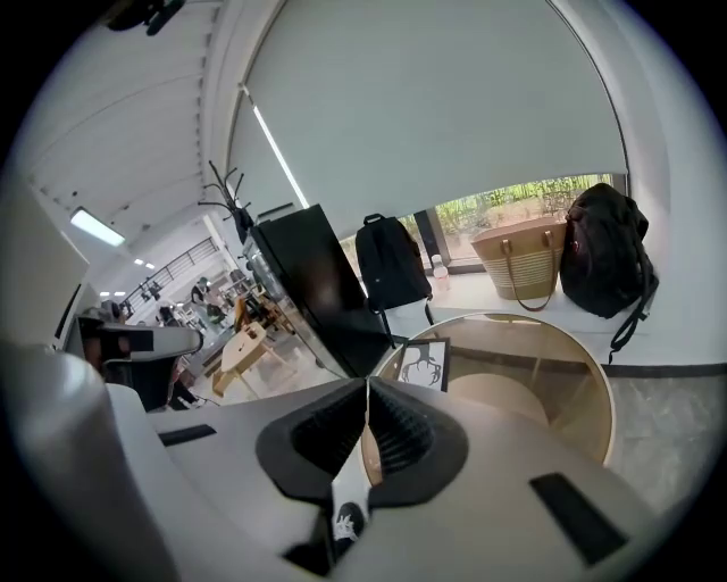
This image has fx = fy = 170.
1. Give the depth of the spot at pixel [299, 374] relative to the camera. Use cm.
Around 142.0 centimetres.
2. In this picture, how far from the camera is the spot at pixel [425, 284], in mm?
Around 821 millimetres.
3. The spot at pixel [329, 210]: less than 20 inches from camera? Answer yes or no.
No.
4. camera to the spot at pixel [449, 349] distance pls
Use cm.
Around 47.5 centimetres.
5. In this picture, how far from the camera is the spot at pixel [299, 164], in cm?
Around 105.3 centimetres.
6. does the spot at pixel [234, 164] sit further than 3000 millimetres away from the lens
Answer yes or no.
No.
